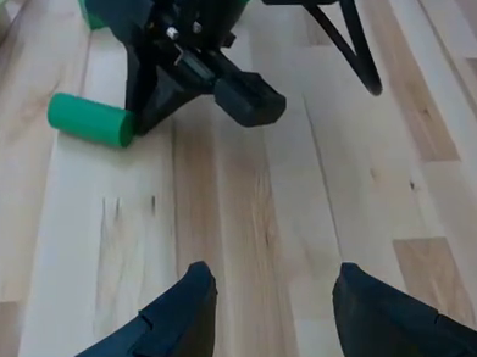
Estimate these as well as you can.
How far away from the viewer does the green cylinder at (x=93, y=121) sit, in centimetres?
Roughly 30.7 cm from the viewpoint.
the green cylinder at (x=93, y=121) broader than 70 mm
No.
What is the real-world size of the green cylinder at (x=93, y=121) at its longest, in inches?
2.7 in or so.
